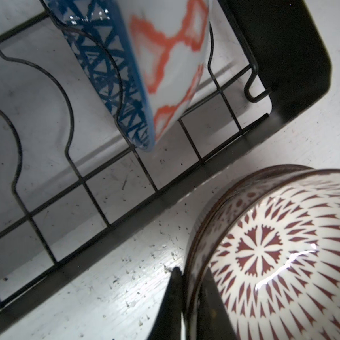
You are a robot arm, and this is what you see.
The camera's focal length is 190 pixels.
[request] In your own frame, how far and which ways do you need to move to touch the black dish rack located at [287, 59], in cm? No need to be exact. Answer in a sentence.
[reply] That's 6 centimetres right, 9 centimetres up and 7 centimetres forward.
